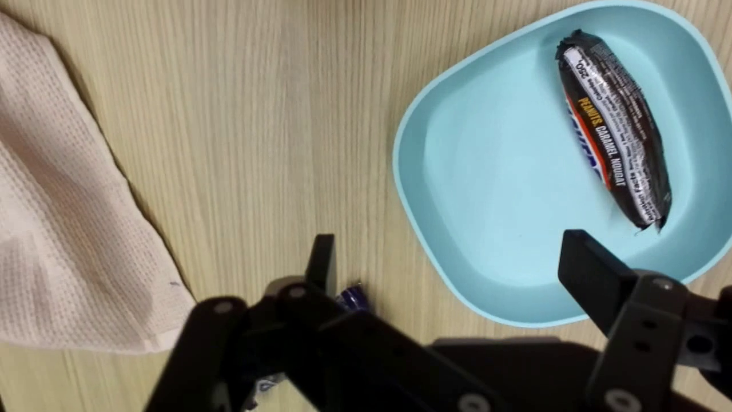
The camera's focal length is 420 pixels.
Is it the candy bar or the tray that's closer to the camera?
A: the candy bar
B: the tray
A
The candy bar — how long is it?
A: 0.204 m
B: 0.130 m
B
distance from the tray at (485, 172) to the candy bar at (617, 132)?
A: 0.080 m
B: 0.014 m
C: 0.045 m
D: 0.025 m
A
